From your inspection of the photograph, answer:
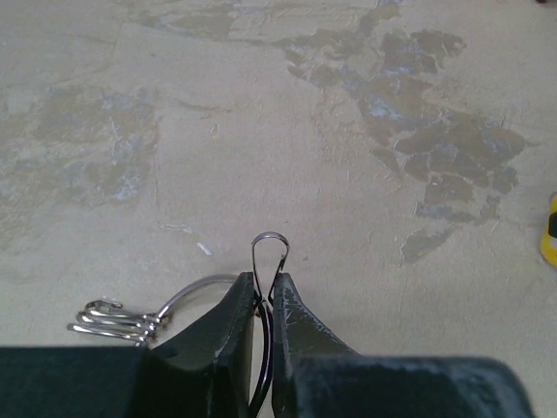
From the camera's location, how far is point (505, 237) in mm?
206

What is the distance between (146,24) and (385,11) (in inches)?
6.67

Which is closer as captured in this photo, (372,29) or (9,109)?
(9,109)

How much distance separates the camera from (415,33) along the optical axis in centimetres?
26.5

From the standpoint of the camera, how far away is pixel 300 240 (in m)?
0.202

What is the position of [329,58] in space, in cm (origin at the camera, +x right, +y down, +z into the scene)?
(3.4, -10.1, 25.3)

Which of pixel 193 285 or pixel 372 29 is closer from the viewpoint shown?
pixel 193 285

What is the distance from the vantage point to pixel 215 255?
198 millimetres

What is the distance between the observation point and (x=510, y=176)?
0.726 ft

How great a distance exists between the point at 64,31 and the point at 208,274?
0.197 m

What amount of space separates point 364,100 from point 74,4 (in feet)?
0.695

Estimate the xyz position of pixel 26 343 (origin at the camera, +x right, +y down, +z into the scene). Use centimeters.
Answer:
(-12.0, 6.4, 17.9)

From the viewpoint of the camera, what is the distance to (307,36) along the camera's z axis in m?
0.261

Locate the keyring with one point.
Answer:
(268, 249)

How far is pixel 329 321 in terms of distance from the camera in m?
0.186

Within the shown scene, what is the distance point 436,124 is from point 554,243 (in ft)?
0.311

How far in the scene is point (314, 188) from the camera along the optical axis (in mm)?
215

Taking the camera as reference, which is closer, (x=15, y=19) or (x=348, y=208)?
(x=348, y=208)
